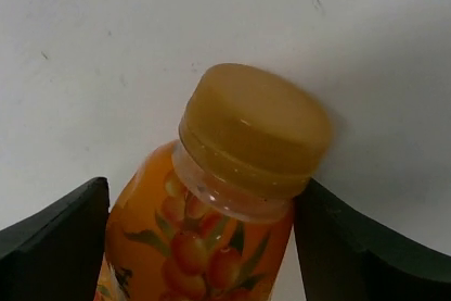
the bottle at (198,228) range from camera - 11.8 centimetres
the tan-orange cap at (254,130) est. width - 4.3 centimetres
